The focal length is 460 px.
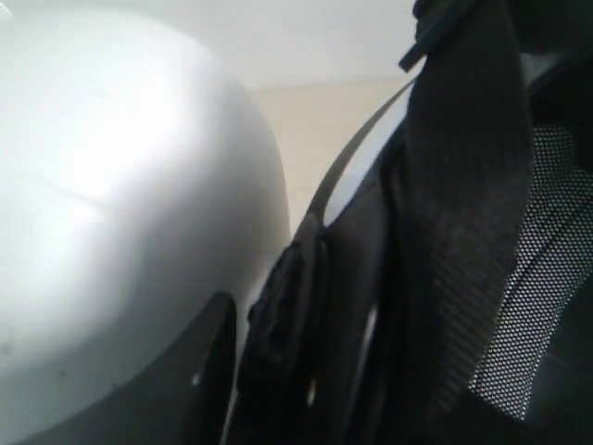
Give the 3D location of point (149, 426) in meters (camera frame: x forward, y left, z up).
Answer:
(0.061, 0.019, -0.029)

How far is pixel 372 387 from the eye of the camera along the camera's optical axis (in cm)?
7.3

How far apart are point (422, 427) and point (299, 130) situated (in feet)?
2.117

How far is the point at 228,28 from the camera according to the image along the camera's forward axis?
2.139 ft

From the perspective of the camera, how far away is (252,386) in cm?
7.6

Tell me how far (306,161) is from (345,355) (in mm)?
570

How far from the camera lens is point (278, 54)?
0.659 meters

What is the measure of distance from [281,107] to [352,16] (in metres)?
0.220

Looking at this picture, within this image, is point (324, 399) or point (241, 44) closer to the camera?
point (324, 399)

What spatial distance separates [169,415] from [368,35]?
579 millimetres

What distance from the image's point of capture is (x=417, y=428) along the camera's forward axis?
62 millimetres

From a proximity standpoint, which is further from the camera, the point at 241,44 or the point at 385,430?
the point at 241,44

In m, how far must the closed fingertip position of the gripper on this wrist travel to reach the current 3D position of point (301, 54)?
0.577

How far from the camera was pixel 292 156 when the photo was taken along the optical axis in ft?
2.168

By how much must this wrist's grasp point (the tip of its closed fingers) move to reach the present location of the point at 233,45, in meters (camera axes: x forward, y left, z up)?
(0.557, 0.092, 0.265)

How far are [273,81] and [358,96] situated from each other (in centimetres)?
13.4

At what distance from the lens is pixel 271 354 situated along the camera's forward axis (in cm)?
8.4

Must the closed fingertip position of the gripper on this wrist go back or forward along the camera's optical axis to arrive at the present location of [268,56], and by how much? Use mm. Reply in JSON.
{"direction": "forward", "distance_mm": 547}

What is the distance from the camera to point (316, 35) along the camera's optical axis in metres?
0.608

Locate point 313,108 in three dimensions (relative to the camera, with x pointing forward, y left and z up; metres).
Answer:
(0.712, -0.028, 0.149)

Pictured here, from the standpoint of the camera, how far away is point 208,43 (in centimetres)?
68.9

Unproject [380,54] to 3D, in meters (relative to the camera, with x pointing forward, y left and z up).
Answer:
(0.596, -0.110, 0.194)

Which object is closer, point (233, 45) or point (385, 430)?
point (385, 430)
